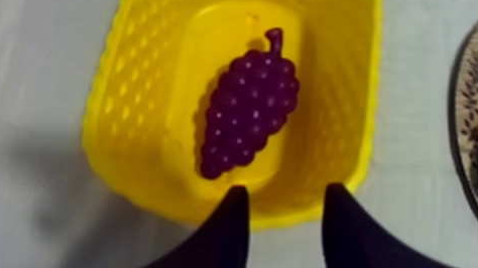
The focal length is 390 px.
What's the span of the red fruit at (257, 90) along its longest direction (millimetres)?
121
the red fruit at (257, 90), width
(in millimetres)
65
